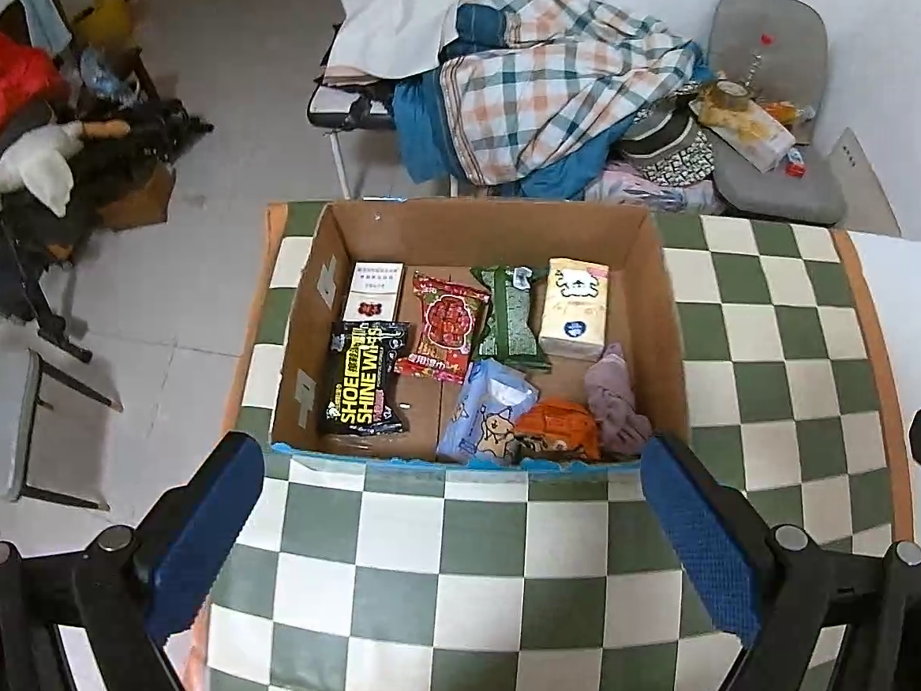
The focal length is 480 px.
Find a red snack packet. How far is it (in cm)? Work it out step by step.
Pixel: (452, 306)
Opposite edges: (432, 377), (452, 283)
Apparent span = sqrt((452 - 432)^2 + (377 - 283)^2) = 96 px
Physical span ≈ 10.3 cm
Depth = focal length * physical span / apparent span = 480 * 10.3 / 96 = 51.5 cm
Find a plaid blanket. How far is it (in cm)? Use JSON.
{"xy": [579, 67], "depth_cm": 97.8}
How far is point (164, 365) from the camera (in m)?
1.31
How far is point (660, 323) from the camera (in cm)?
41.9
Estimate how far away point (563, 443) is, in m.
0.38
